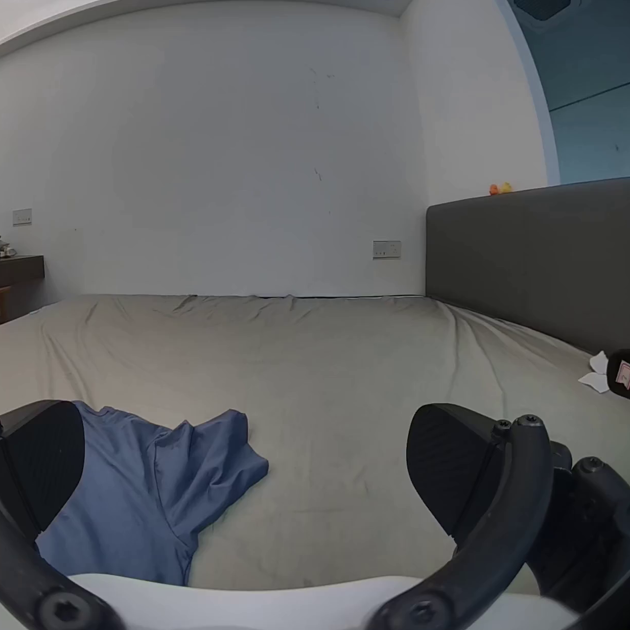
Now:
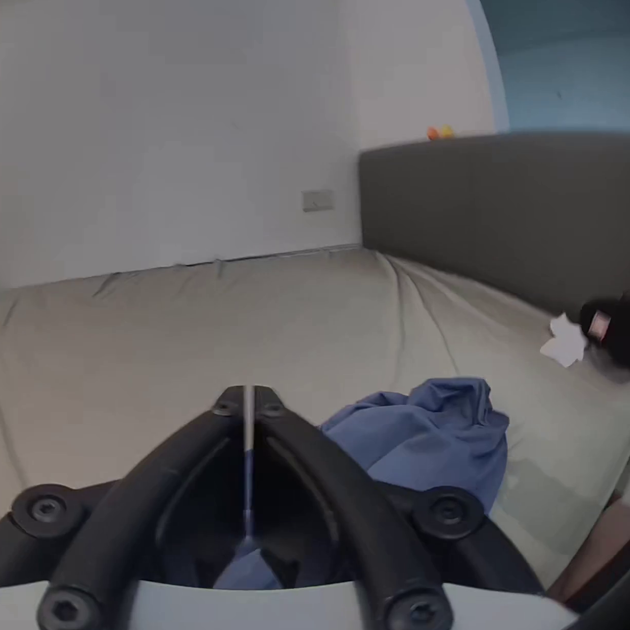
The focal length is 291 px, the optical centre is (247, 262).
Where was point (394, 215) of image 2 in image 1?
[456, 266]
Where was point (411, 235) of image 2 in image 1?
[470, 284]
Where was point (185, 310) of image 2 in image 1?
[260, 331]
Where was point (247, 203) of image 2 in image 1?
[321, 245]
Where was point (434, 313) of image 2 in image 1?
[485, 350]
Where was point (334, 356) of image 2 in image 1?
[395, 376]
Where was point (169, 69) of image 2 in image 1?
[259, 117]
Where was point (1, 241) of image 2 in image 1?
[87, 250]
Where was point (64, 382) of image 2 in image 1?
[147, 370]
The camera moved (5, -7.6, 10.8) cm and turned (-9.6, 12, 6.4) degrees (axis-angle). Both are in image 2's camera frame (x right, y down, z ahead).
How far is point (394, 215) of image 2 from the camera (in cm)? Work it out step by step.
In image 1: (456, 266)
Lens distortion: too large to triangulate
Depth ≈ 122.9 cm
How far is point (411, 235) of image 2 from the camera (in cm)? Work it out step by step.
In image 1: (470, 284)
Lens distortion: too large to triangulate
Depth ≈ 113.8 cm
